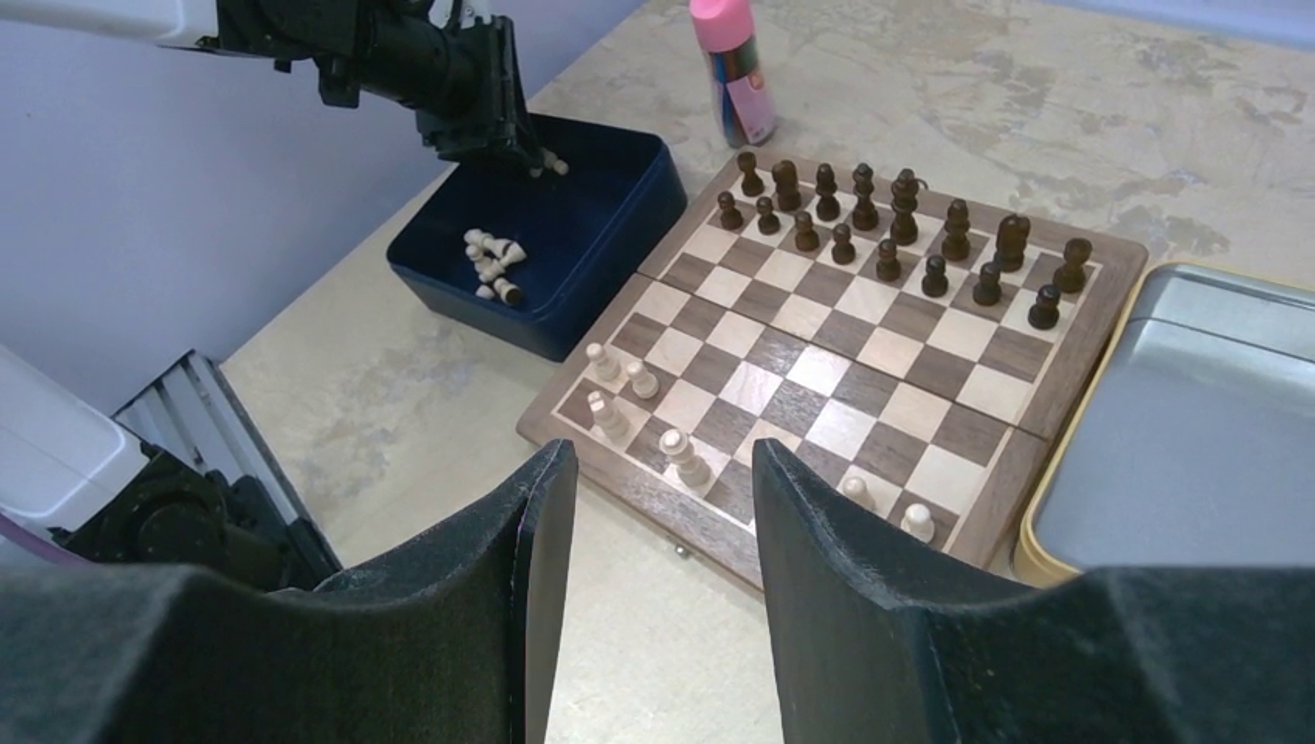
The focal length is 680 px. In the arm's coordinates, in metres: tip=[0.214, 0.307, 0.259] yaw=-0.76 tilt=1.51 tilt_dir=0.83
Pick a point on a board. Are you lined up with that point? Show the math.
Board: pixel (915, 391)
Going straight down, the gripper lands at: (810, 677)
Error right in the image ~ 0.080 m
Error up in the image ~ 0.141 m
Image right, in the arm's axes = (cos(yaw), sin(yaw)) = (cos(-0.76), sin(-0.76)) = (0.725, -0.689)
Image up, in the arm's axes = (-sin(yaw), cos(yaw)) = (0.689, 0.725)
Move = error right * image right + error up * image up = 0.080 * (0.725, -0.689) + 0.141 * (0.689, 0.725) = (0.155, 0.047) m
Target = tip + move = (0.214, 0.307) + (0.155, 0.047) = (0.369, 0.354) m
Length of the move = sqrt(0.155**2 + 0.047**2) = 0.162 m
Lined up (within 0.02 m)? 0.162 >= 0.02, so no
